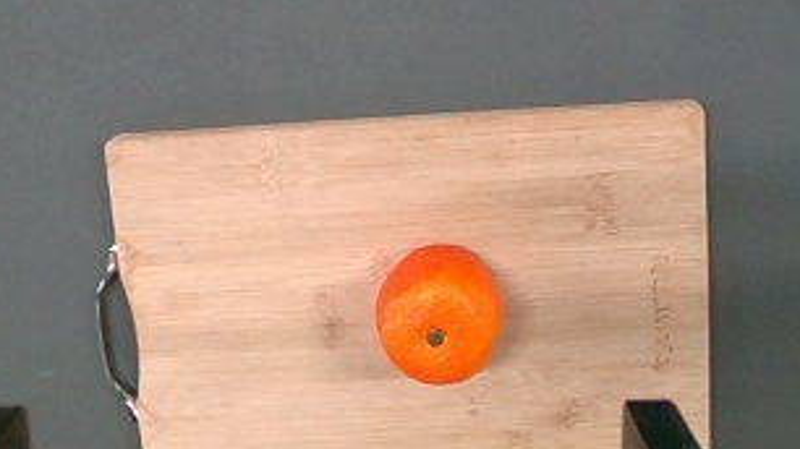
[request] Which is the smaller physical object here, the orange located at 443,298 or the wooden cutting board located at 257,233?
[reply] The orange
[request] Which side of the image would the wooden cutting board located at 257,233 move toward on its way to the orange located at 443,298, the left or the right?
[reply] Right
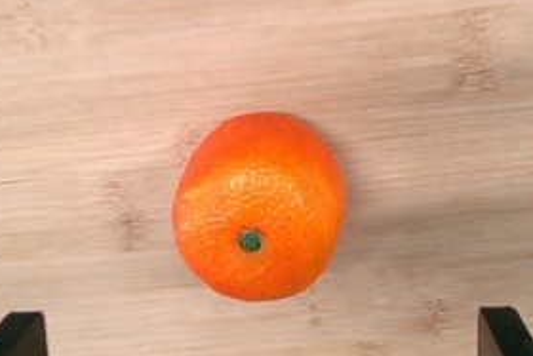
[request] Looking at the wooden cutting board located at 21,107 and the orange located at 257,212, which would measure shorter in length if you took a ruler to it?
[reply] The orange
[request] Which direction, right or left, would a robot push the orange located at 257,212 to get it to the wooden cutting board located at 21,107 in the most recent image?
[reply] Left
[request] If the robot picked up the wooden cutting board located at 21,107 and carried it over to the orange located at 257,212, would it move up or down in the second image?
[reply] Down
